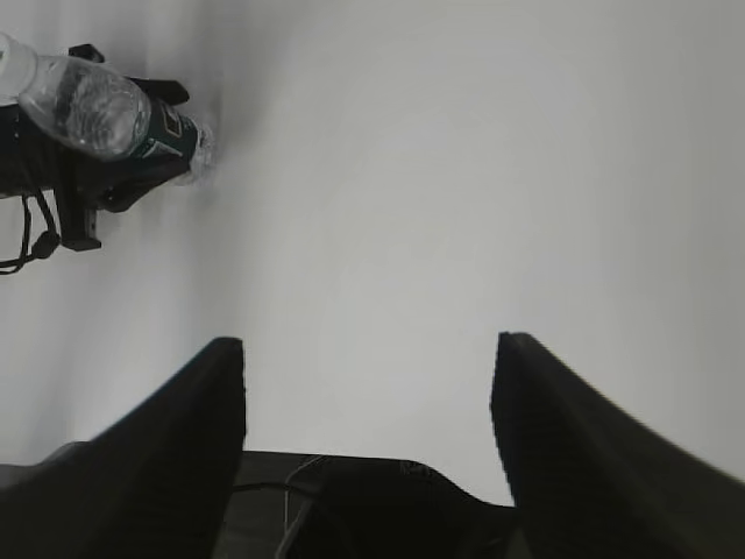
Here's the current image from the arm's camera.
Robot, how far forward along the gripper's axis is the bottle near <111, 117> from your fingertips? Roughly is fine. 27 centimetres
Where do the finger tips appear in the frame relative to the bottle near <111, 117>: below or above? Below
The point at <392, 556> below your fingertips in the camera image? Yes
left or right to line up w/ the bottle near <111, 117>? Left
